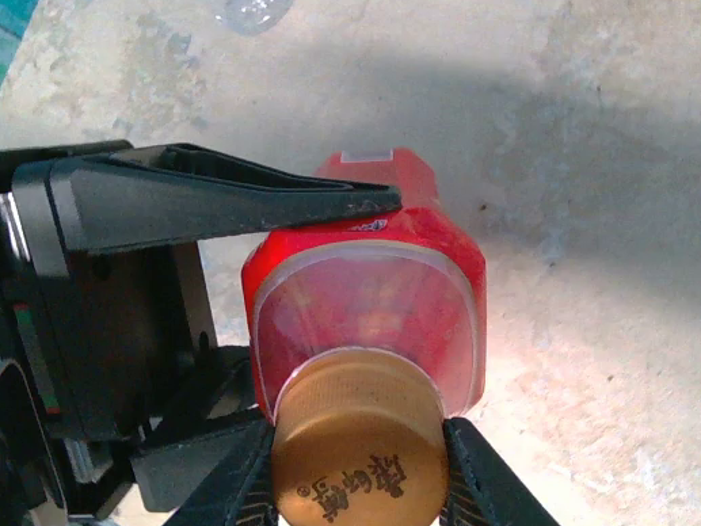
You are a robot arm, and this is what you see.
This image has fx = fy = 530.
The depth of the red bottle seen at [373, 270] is 11.6 cm.
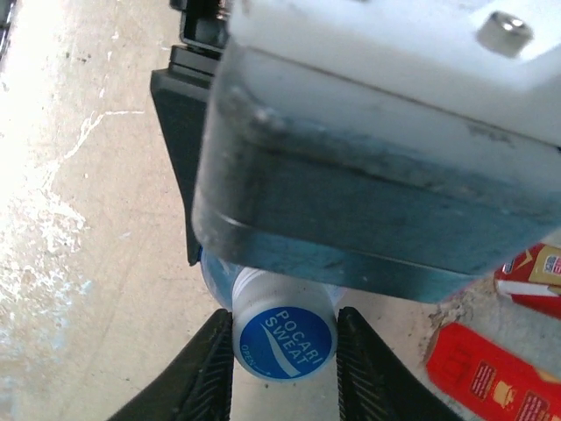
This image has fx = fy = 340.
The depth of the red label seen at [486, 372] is 27.5 cm.
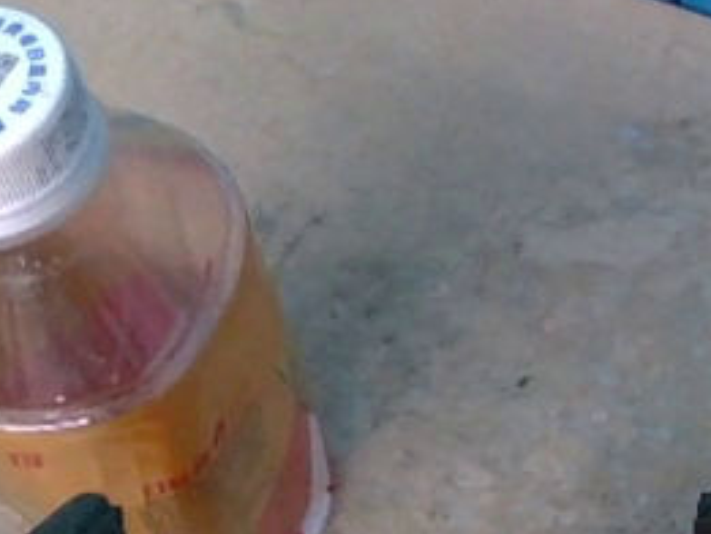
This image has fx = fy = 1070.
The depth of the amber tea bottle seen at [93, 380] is 16.9 cm.
